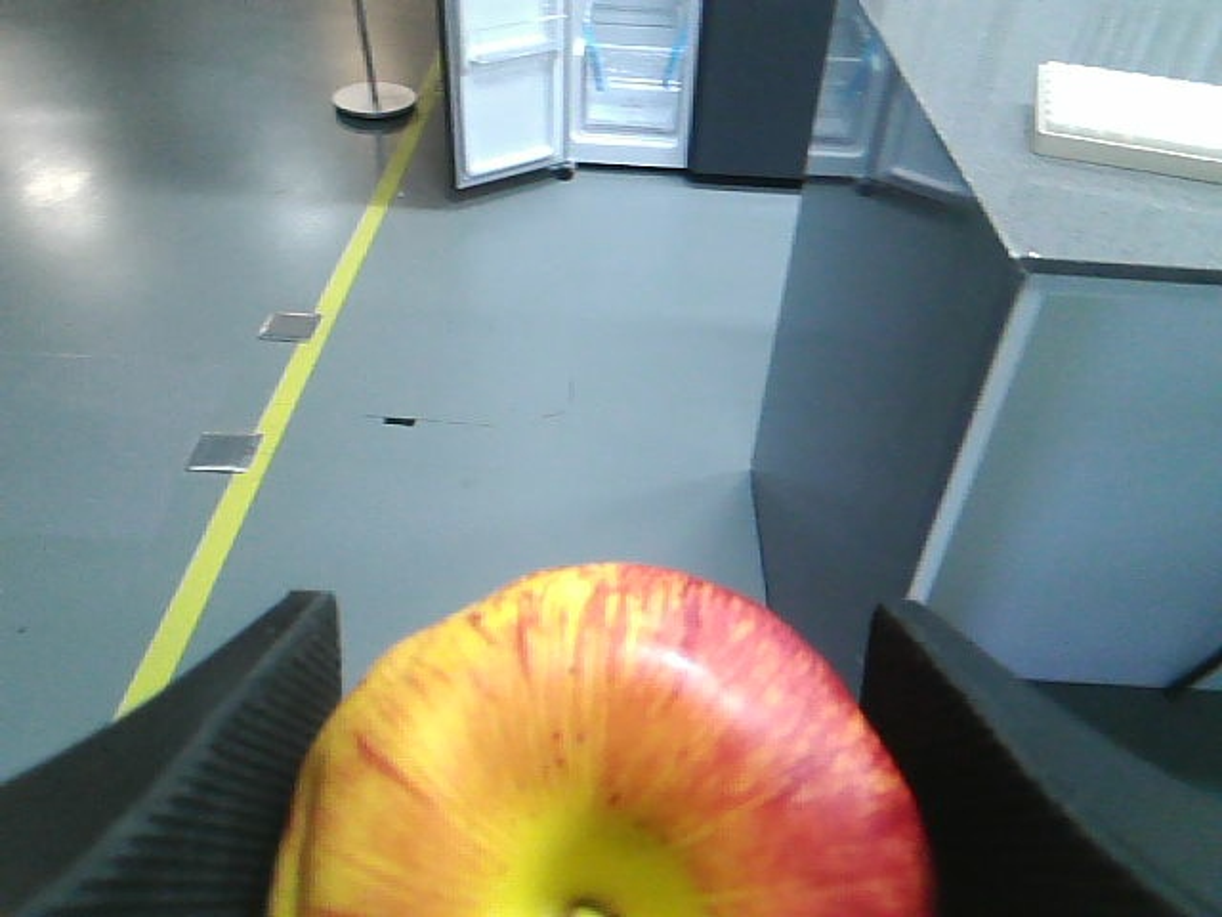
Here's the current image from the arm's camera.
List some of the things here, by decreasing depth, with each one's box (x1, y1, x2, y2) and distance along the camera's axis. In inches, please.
1. round metal pole stand: [332, 0, 416, 120], 127.6 in
2. open refrigerator: [441, 0, 701, 189], 105.1 in
3. gray counter: [861, 0, 1222, 281], 41.0 in
4. white keyboard: [1033, 61, 1222, 183], 33.0 in

